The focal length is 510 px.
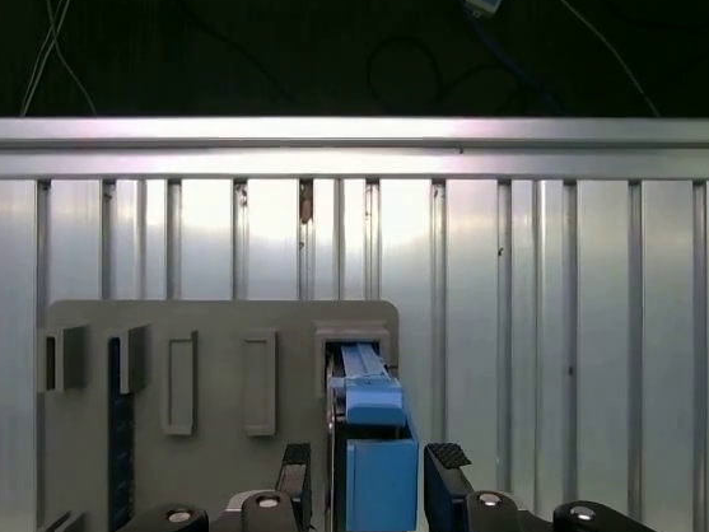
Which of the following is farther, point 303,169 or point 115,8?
point 115,8

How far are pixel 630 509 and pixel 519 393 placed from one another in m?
0.097

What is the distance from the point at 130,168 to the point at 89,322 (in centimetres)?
9.4

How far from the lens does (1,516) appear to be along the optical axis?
29.1 cm

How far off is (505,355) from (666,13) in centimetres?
121.9

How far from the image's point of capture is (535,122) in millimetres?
304

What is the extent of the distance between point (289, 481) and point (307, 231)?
197mm

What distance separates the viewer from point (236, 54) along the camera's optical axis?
1.119 m

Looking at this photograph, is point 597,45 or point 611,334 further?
point 597,45

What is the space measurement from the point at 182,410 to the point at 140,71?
1.049 metres

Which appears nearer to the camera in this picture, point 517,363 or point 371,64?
point 517,363

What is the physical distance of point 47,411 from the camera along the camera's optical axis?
28.7cm

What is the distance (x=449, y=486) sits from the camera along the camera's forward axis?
0.408ft

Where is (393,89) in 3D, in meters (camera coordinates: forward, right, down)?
(1.129, 0.087, -0.392)

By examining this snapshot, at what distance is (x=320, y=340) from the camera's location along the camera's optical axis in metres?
0.257

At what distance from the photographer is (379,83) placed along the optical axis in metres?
1.128

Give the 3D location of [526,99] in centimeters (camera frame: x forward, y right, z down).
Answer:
(114.0, 38.3, -37.1)

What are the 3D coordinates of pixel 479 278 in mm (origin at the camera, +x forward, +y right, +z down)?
(304, 74, 7)

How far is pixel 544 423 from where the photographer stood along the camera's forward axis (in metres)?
0.303

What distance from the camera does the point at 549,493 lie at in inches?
11.87

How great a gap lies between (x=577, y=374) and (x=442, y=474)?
0.204m
